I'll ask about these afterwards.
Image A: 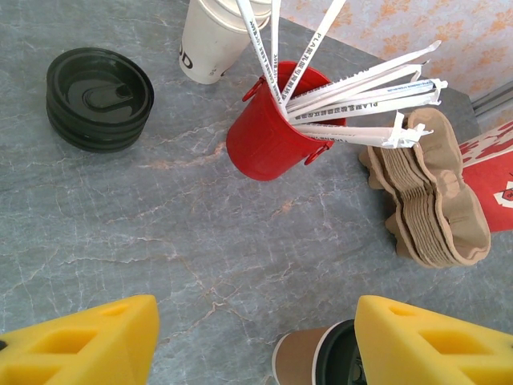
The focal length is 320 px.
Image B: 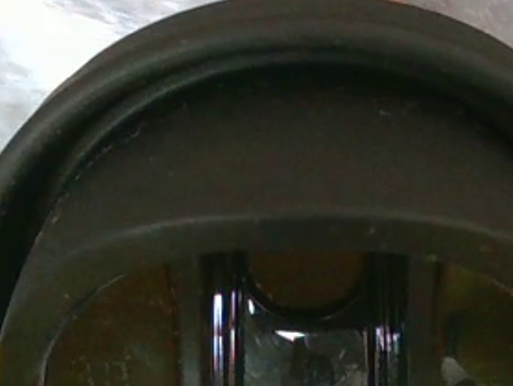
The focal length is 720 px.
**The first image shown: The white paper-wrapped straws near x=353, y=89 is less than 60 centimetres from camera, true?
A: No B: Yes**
B

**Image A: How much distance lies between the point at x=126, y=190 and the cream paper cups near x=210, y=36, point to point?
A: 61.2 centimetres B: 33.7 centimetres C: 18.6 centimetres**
C

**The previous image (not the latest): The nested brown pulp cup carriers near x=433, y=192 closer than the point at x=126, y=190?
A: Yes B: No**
B

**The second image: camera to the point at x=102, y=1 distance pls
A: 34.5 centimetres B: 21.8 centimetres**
B

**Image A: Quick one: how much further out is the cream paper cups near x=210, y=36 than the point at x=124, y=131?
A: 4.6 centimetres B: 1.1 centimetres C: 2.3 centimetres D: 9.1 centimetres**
A

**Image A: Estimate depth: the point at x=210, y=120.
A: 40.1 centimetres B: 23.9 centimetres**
A

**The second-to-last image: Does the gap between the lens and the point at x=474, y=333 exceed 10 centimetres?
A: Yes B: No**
B

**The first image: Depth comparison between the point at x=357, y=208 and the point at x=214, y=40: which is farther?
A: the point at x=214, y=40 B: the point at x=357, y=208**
B

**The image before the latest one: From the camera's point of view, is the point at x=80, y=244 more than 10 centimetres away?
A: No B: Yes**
B

